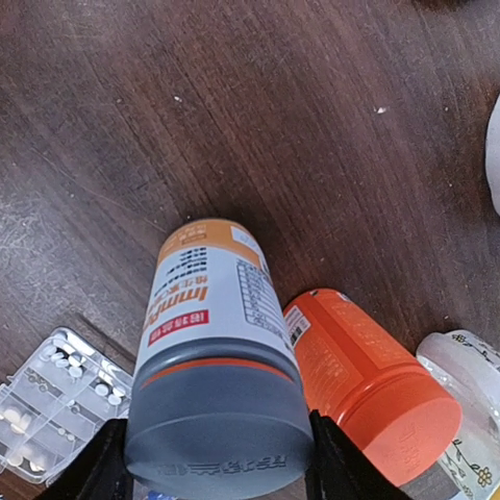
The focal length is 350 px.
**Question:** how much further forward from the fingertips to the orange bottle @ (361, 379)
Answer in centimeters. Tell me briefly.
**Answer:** Still 2.8 cm.

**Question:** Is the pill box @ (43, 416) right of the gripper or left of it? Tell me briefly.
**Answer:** Left!

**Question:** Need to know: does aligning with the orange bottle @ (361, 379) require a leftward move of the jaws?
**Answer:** nope

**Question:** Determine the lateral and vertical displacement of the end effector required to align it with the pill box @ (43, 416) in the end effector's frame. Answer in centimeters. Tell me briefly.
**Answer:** Move the gripper 11.3 cm left and 9.2 cm down.

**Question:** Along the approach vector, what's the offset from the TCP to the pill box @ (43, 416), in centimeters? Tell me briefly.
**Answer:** Something like 7.1 cm.

